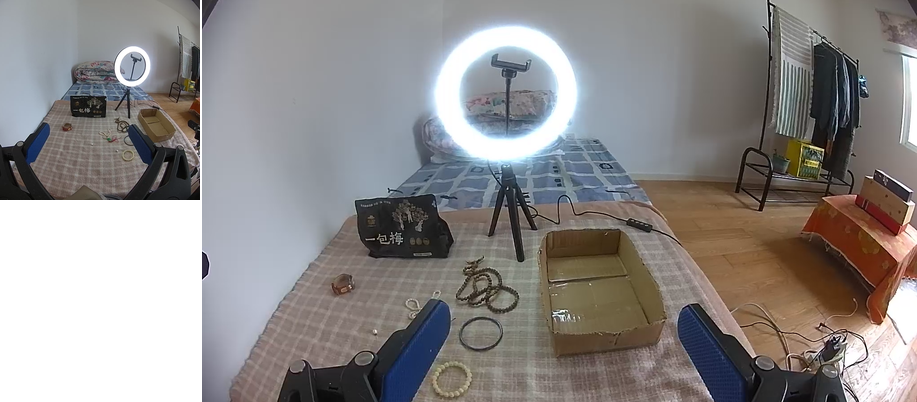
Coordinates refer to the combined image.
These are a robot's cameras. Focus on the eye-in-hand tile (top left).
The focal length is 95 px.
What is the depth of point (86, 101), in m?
0.606
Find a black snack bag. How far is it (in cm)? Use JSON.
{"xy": [88, 108], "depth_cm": 61.7}
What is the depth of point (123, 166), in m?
0.290
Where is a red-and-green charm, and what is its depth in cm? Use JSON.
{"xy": [113, 139], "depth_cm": 43.8}
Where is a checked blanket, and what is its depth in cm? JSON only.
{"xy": [72, 157], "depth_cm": 35.1}
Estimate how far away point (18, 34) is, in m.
0.288
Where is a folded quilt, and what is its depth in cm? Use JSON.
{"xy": [97, 72], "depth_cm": 134.6}
